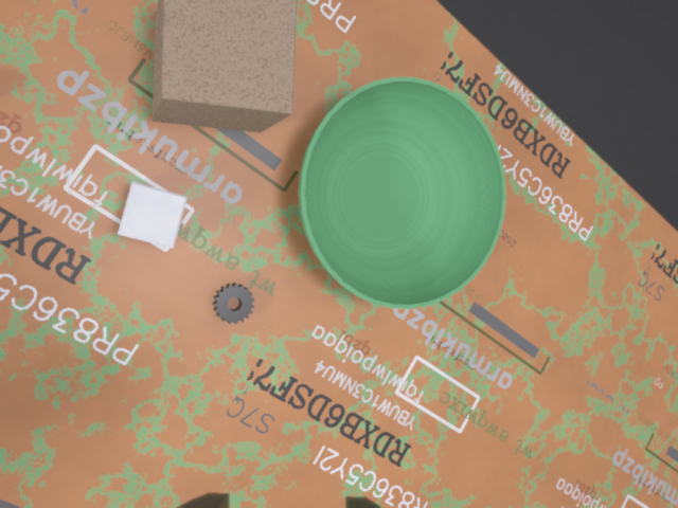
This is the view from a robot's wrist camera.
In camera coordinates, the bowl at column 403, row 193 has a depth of 44.4 cm.
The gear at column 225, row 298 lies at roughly 39.2 cm from the camera.
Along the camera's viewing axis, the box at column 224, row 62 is 31.5 cm out.
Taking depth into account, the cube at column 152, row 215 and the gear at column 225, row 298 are 7.8 cm apart.
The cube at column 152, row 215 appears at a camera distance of 34.9 cm.
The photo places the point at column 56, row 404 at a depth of 36.6 cm.
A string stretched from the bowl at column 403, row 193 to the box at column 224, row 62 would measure 18.0 cm.
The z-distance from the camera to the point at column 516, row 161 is 48.6 cm.
